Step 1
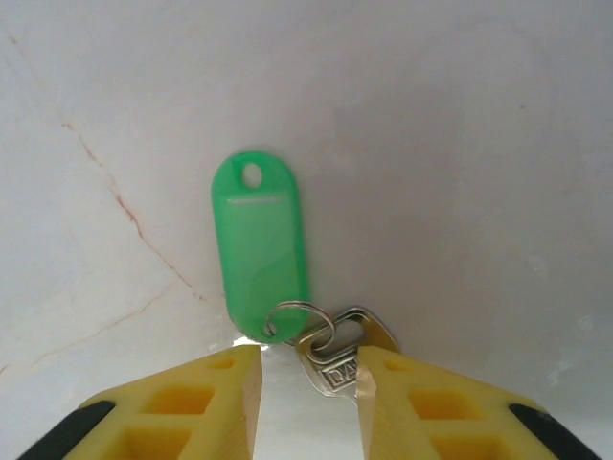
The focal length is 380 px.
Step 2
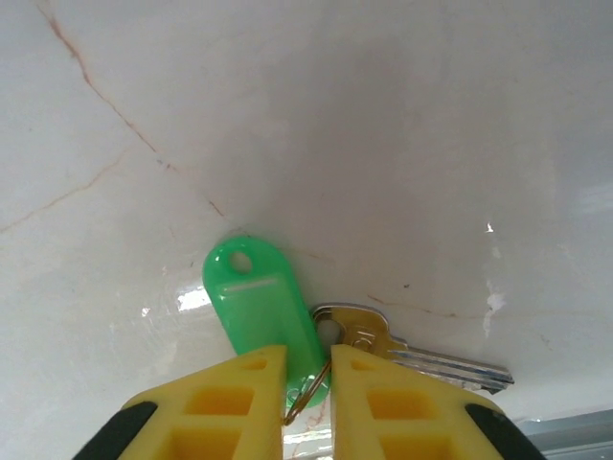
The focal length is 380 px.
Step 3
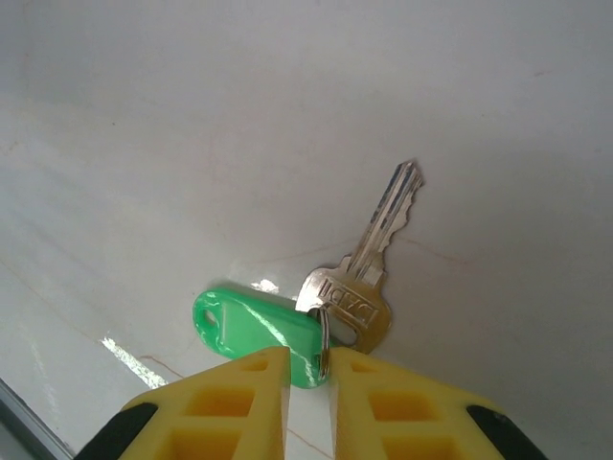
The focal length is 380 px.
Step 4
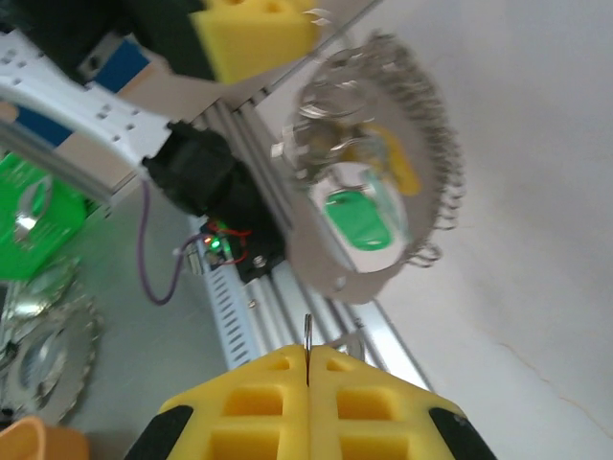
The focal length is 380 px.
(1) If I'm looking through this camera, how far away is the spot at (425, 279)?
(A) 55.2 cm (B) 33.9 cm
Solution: (B) 33.9 cm
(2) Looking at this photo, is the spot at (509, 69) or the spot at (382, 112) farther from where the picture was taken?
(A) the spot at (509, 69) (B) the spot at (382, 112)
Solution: (A) the spot at (509, 69)
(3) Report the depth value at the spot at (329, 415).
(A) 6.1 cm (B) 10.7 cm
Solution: (A) 6.1 cm
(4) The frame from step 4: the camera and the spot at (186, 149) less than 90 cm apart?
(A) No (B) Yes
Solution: (B) Yes
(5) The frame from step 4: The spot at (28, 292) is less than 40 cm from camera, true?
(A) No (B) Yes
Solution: (A) No
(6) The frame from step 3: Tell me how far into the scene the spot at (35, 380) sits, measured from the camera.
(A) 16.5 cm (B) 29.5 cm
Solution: (A) 16.5 cm
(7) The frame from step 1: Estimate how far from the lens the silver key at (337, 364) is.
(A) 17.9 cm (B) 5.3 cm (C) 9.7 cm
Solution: (C) 9.7 cm
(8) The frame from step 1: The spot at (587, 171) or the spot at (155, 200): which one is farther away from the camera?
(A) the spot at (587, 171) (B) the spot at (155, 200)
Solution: (B) the spot at (155, 200)
